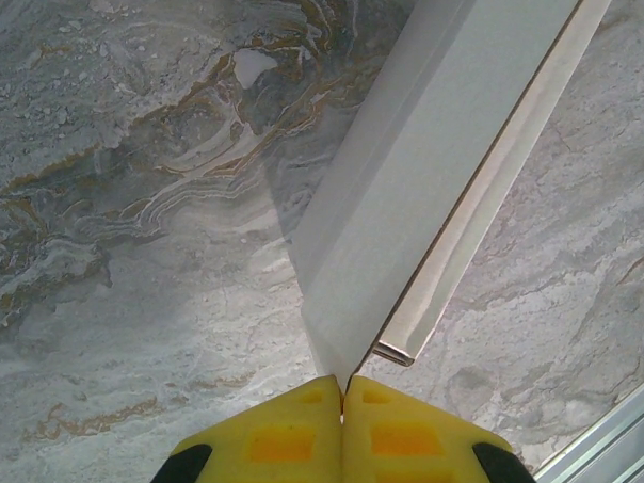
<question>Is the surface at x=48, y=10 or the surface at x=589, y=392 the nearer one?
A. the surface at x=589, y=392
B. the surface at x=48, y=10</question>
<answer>B.</answer>
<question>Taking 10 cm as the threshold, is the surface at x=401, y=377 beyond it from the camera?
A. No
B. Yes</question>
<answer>B.</answer>
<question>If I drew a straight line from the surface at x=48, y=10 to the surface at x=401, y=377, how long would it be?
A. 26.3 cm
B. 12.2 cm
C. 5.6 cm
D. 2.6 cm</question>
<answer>A.</answer>
